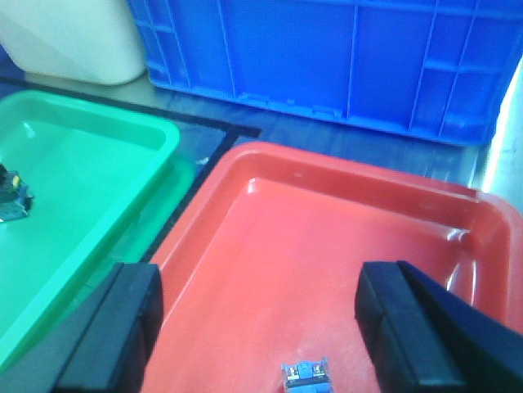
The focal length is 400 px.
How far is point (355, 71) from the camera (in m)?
0.400
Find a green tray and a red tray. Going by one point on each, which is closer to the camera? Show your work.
Green tray: at (91, 160), depth ≈ 45.3 cm
Red tray: at (260, 259), depth ≈ 34.4 cm
Compare the depths: 34.4 < 45.3
Answer: red tray
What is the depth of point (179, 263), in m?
0.329
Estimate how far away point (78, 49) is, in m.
0.508
